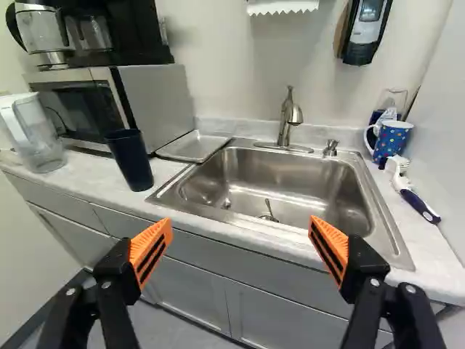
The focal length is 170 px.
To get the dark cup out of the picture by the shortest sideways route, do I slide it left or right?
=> left
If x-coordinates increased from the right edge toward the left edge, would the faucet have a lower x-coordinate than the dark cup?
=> yes
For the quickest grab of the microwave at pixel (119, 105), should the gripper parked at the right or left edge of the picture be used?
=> left
